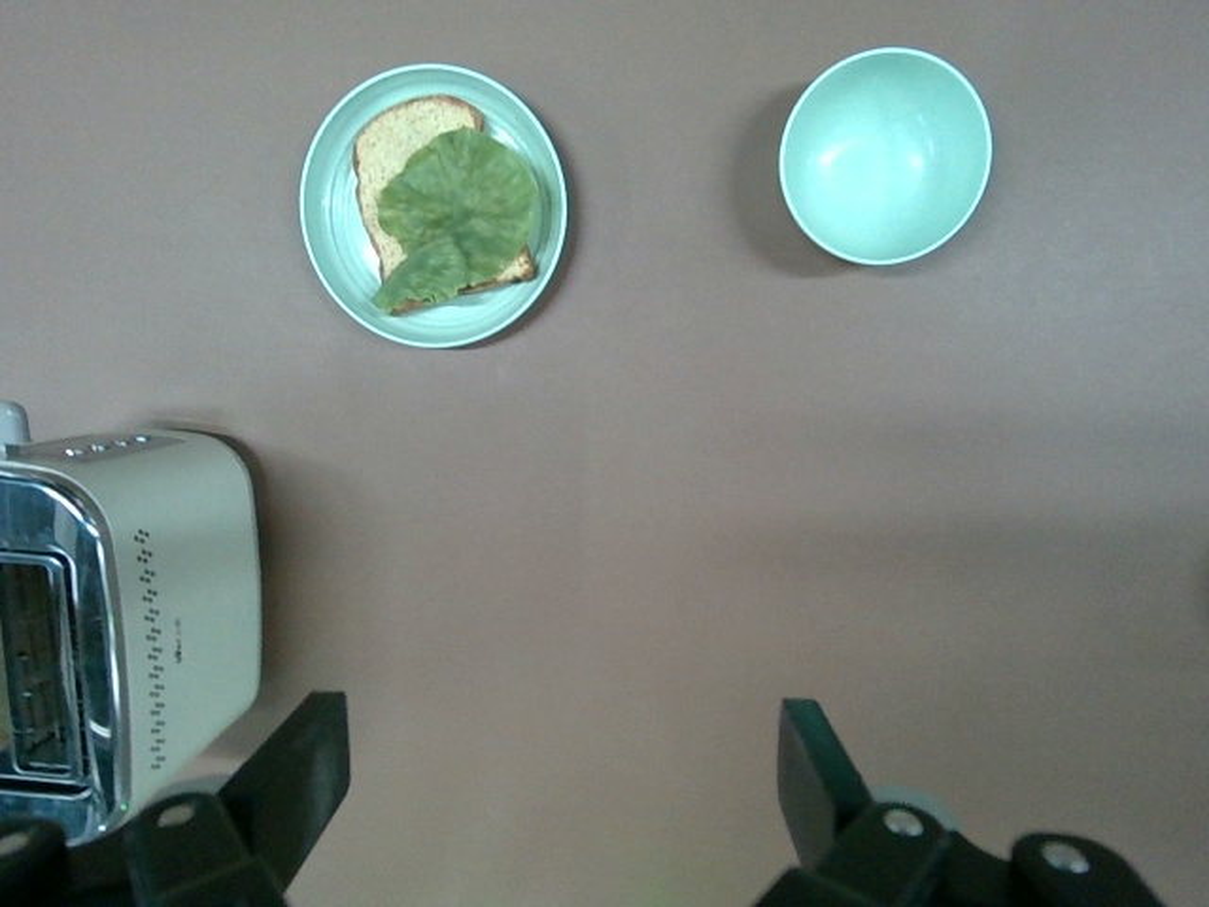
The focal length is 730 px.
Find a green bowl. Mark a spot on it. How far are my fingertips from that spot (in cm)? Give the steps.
Where the fingertips would meet: at (564, 738), depth ≈ 16.4 cm
Green bowl: at (888, 133), depth ≈ 51.1 cm
Forward = object depth − fingertip depth = 51.1 − 16.4 = 34.7 cm
Right of the fingertips ≈ 20.6 cm
Down from the fingertips ≈ -29.3 cm
Total distance = √(forward² + right² + down²) = √(34.7² + 20.6² + (-29.3)²) = 49.9 cm
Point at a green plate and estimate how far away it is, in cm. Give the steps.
Position in the image: (342, 254)
Edges: (434, 65), (434, 346)
Size in pixels = 346 − 65 = 281 px
True size ≈ 20.0 cm
Depth = focal length × true size / size in pixels = 730 × 20.0 / 281 = 52.0 cm
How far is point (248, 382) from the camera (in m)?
0.592
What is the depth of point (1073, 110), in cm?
51.0
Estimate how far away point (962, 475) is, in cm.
55.8
